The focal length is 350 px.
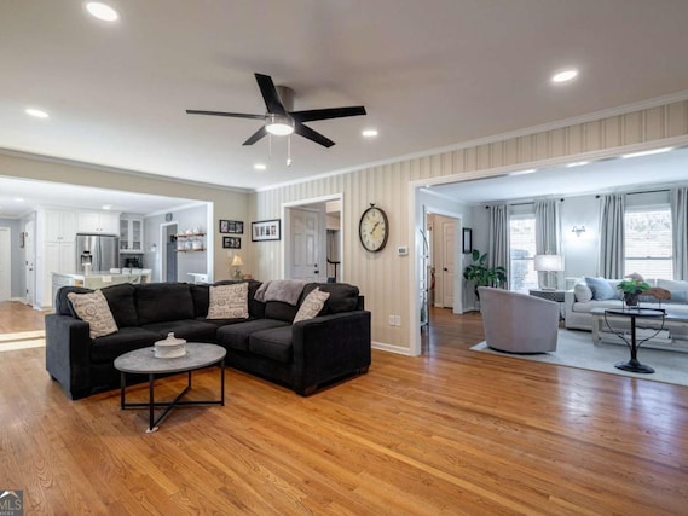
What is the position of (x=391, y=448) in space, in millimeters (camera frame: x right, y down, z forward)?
(307, 1259, 2315)

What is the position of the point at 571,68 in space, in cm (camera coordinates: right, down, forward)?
(161, -135, 253)

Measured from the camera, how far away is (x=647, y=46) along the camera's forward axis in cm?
228

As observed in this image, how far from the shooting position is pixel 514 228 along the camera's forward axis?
26.7ft

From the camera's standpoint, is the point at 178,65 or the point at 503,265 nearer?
the point at 178,65

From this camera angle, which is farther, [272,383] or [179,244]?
[179,244]

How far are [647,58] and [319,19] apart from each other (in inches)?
87.7

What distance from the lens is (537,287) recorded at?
7859 mm

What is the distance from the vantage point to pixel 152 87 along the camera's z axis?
269 cm

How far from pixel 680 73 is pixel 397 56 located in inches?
82.9

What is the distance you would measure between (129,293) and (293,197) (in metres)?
3.04

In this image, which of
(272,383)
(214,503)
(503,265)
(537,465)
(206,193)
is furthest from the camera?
(503,265)

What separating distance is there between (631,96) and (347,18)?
257cm

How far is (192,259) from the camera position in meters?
8.25

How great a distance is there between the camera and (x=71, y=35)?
6.67ft

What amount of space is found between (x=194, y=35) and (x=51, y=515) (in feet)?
8.74

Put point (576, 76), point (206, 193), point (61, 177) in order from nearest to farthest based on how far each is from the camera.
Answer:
point (576, 76), point (61, 177), point (206, 193)

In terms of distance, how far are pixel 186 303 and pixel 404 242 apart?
2920 millimetres

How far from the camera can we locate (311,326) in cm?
322

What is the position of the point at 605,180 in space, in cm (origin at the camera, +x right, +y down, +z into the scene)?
(444, -132, 610)

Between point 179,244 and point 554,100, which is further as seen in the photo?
point 179,244

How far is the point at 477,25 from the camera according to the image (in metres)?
2.04

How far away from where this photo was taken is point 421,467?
2119 mm
